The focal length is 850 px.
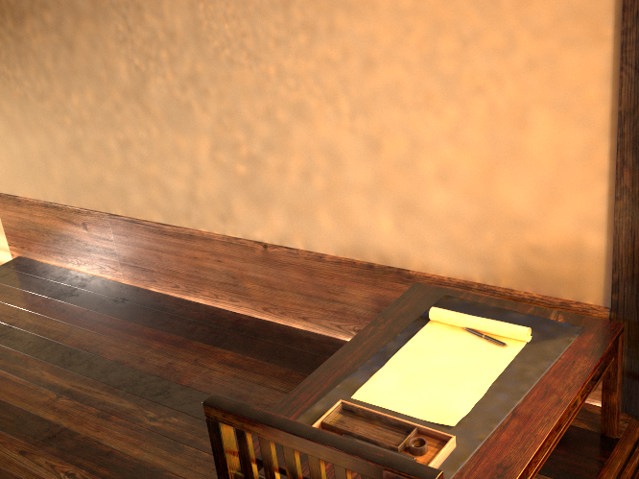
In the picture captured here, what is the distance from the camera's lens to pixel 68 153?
11.3 feet

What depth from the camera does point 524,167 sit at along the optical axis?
2.32 metres

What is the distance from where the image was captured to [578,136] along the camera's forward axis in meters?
2.20

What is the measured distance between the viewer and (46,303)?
136 inches

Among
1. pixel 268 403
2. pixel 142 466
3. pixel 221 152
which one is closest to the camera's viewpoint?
pixel 142 466

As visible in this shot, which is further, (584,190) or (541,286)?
(541,286)

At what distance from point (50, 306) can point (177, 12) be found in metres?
1.36

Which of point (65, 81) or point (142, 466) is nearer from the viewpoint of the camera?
point (142, 466)

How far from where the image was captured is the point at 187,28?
2.80 m

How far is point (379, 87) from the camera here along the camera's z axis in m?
2.48

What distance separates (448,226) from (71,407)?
134 centimetres

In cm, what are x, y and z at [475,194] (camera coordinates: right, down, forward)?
(44, -13, 244)

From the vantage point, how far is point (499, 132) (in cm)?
232

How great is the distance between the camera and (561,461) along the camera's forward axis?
227 centimetres

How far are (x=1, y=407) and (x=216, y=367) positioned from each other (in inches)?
28.8

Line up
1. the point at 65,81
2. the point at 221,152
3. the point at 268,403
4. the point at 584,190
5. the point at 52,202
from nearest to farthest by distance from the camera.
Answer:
the point at 584,190, the point at 268,403, the point at 221,152, the point at 65,81, the point at 52,202

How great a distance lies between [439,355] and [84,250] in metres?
1.99

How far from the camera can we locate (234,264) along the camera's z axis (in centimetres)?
312

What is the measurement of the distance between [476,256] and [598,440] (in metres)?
0.60

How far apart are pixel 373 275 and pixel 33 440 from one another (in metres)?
1.19

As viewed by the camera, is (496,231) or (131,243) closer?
(496,231)

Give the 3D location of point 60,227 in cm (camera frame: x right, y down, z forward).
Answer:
(-114, -6, 367)

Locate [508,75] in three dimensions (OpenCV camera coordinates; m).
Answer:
(0.48, -0.42, 2.24)
